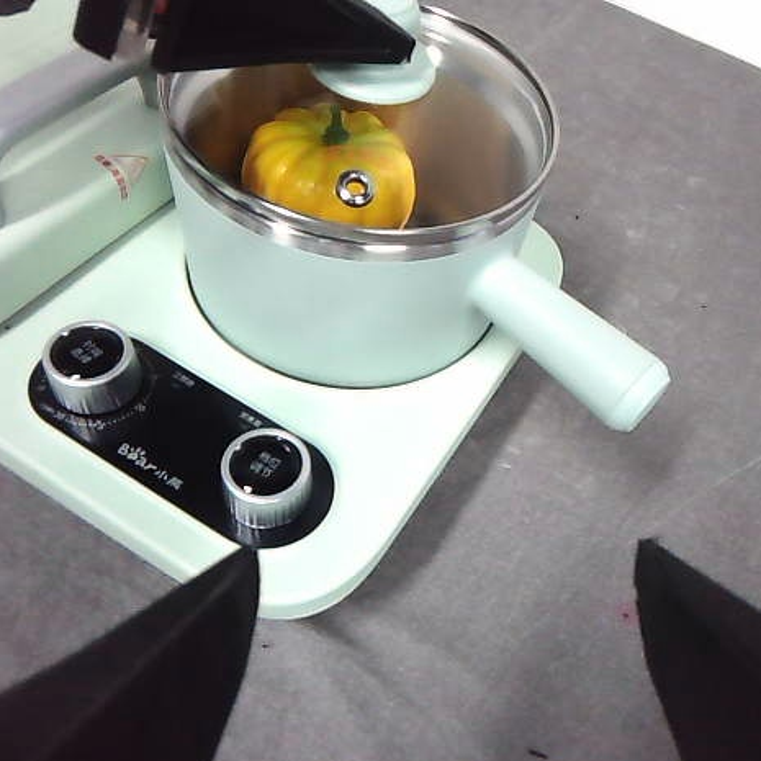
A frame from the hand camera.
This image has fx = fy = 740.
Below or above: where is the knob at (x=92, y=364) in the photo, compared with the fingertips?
above
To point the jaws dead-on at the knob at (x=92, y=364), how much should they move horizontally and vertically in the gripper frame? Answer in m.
left 0.137 and down 0.022
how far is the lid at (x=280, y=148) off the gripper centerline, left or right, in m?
left 0.074
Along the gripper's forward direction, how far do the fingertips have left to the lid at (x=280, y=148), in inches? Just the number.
9.6
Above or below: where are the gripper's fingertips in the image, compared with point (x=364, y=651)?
above
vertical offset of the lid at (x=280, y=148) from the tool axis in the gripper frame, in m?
up 0.053
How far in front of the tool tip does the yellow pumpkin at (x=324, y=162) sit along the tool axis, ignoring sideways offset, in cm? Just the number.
24.1
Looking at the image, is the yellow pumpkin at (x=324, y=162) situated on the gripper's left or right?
left
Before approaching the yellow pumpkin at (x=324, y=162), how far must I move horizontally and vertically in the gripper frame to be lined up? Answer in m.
left 0.054 and up 0.048
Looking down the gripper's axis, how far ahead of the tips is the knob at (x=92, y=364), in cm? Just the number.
16.6
